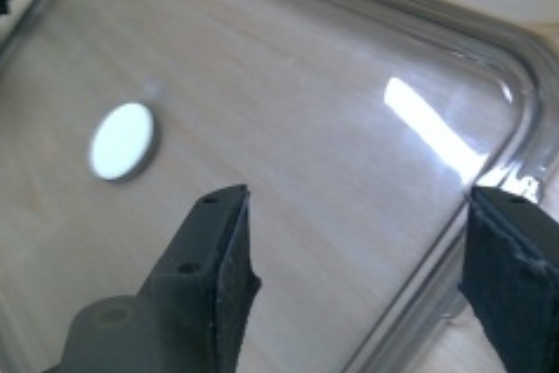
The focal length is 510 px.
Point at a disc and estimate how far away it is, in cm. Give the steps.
Pixel: (123, 142)
Edge pixels: (105, 180), (143, 104)
Apparent size = sqrt((143 - 105)^2 + (180 - 104)^2) = 85 px
True size ≈ 3.6 cm
Distance = focal length * true size / apparent size = 510 * 3.6 / 85 = 21.6 cm
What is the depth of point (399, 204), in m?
0.15
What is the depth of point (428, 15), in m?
0.17
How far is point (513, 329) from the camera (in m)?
0.08
